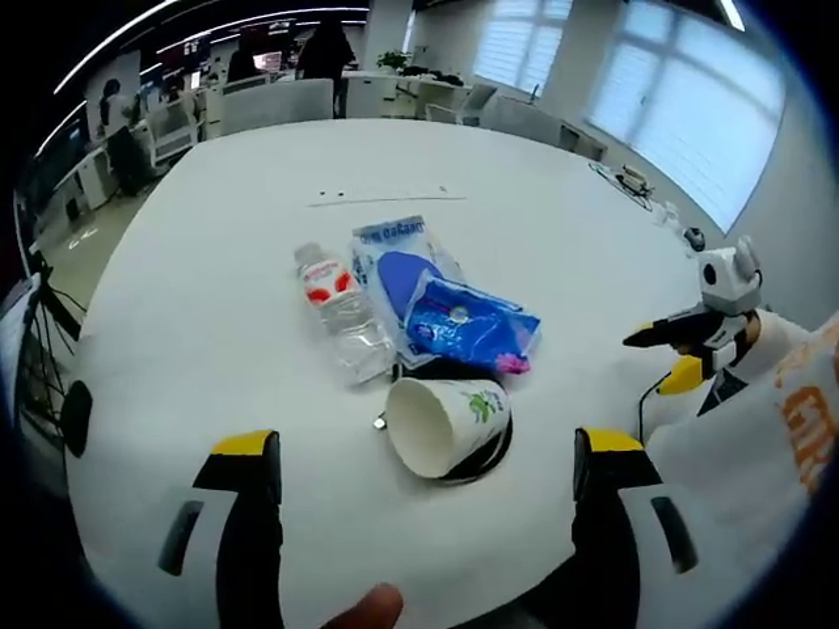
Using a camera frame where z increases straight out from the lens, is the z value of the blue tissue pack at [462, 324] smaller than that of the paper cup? no
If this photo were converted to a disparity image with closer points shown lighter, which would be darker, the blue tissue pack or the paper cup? the blue tissue pack
